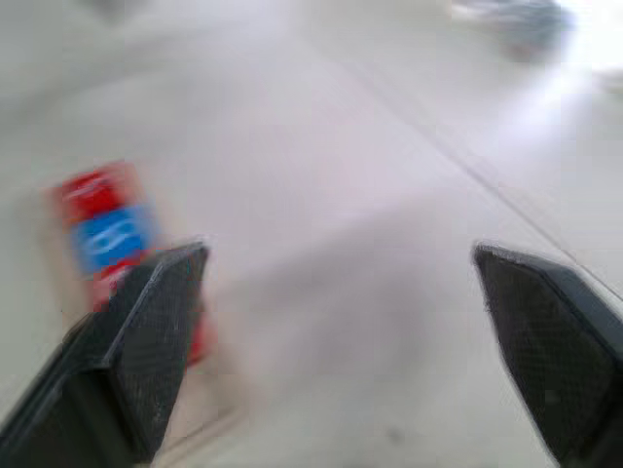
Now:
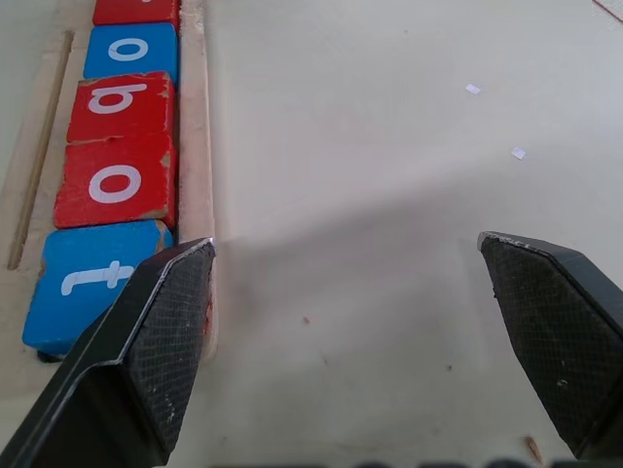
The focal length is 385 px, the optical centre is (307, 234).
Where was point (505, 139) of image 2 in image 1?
[383, 217]
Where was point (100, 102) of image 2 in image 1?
hidden
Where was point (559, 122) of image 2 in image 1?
[409, 195]
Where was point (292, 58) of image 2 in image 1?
[236, 198]
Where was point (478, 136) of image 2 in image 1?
[368, 220]
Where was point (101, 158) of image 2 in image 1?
hidden
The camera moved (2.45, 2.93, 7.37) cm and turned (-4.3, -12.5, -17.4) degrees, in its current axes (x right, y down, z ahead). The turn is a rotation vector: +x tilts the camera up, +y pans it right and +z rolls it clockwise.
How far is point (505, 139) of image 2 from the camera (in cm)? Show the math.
Same point in image 1: (383, 217)
Lens distortion: small
Without the rotation = (383, 217) rotated by (4.3, 12.5, 17.4) degrees = (481, 225)
Shift in y = 225 - 139 = 86 px
Pixels from centre = 225 - 234 = -9 px
Depth = (focal length * move down - pixels from centre * move ahead) / shift = (385 * 2.93 - (-9) * 7.37) / 86 = (1128.05 - (-66.33)) / 86 = 1194.38 / 86 = 13.9 cm
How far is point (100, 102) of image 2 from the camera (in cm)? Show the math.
Same point in image 1: hidden, so can't triangulate
Depth by eye: about 12.0 cm
